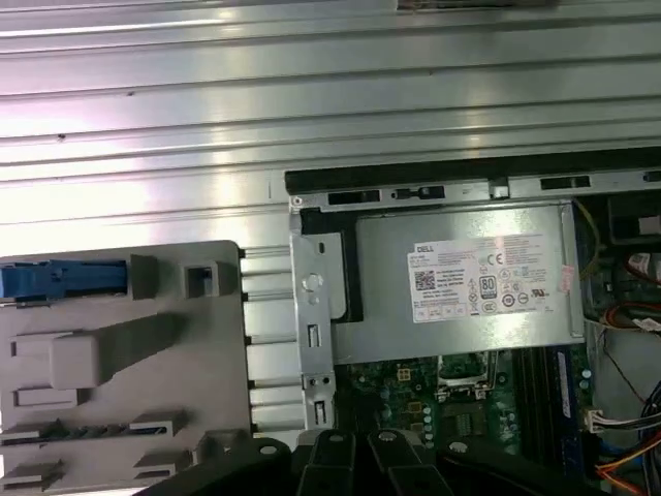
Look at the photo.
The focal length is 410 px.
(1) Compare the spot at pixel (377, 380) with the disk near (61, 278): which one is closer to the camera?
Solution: the disk near (61, 278)
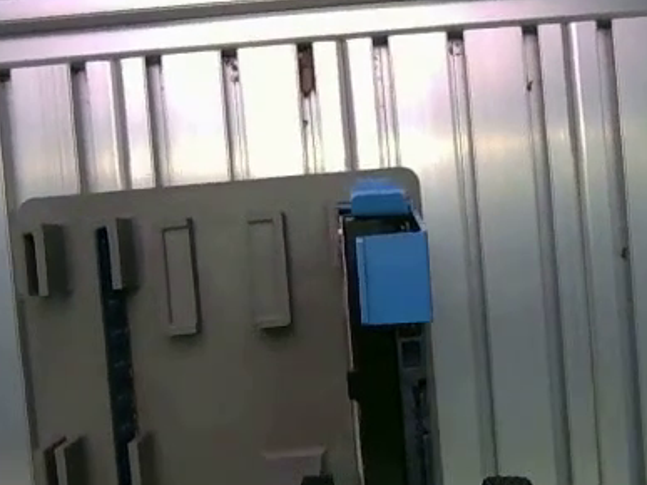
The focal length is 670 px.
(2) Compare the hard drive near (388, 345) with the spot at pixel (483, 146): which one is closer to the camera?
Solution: the hard drive near (388, 345)
